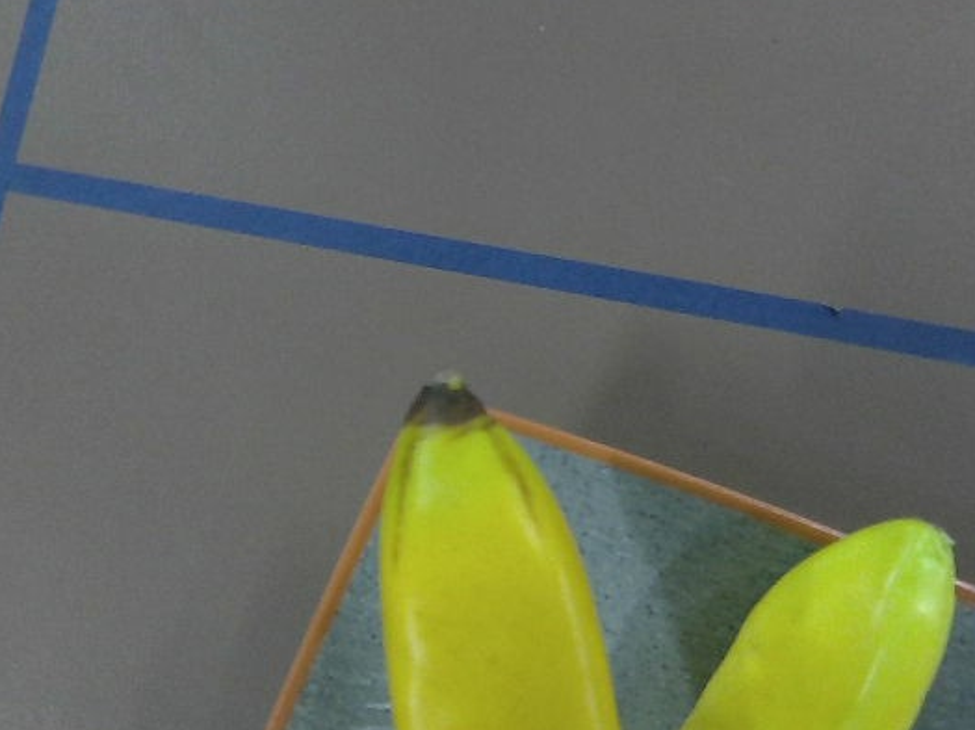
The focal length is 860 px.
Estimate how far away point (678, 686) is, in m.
0.208
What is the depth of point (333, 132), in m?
0.277
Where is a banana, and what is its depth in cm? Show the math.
Pixel: (506, 725)
Edges: (387, 654), (596, 621)
Size in the image = √((596 - 387)² + (654 - 621)²) = 212 px
True size ≈ 3.5 cm
Distance = focal length · true size / size in the image = 860 · 3.5 / 212 = 14.2 cm
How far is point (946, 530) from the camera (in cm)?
24.4
